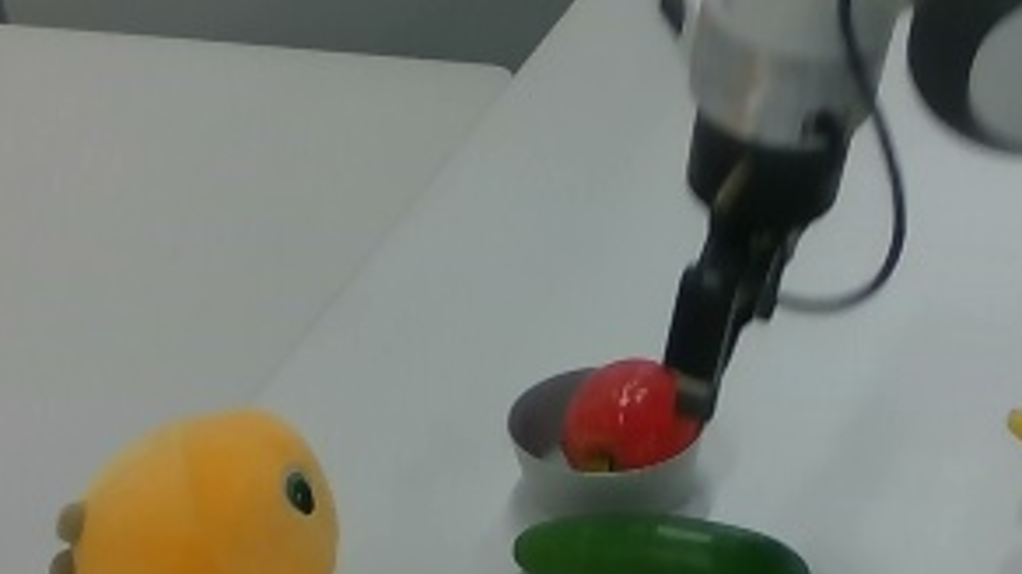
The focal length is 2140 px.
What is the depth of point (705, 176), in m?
1.01
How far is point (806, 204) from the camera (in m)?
1.01
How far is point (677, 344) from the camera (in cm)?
103.8
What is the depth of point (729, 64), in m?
0.96
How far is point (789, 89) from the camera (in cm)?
95.2
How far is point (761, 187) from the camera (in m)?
1.00
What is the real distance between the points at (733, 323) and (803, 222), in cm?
6.4
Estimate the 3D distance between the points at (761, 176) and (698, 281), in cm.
5.7
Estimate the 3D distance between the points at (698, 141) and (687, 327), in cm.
8.8
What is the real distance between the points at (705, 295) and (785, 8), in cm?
14.6
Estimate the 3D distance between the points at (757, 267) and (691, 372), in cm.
6.2
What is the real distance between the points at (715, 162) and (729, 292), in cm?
6.1
